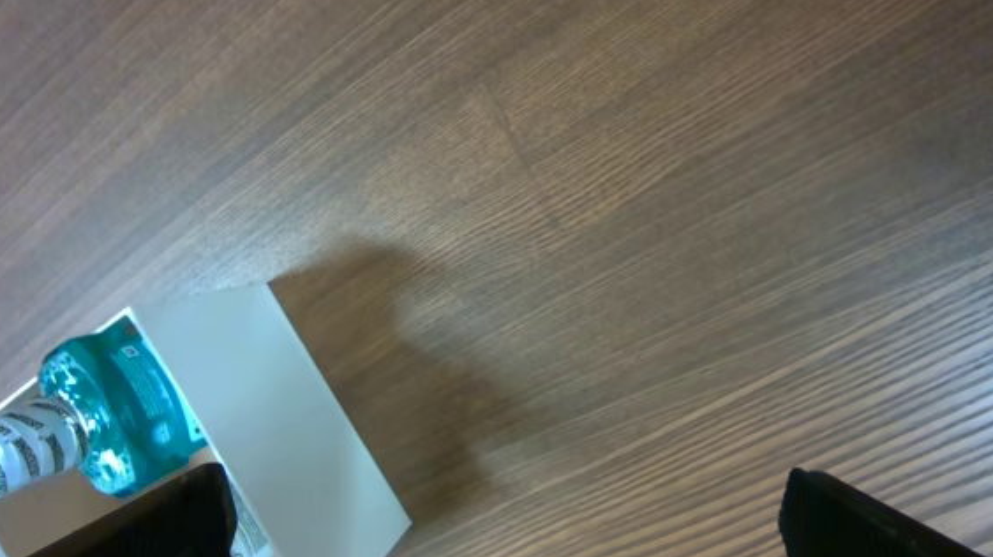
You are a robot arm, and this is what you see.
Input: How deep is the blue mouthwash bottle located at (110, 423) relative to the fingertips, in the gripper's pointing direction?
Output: 0.126 m more.
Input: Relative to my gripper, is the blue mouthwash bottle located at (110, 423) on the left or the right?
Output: From what I can see, left.
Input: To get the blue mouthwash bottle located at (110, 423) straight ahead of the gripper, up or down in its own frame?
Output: Go down.
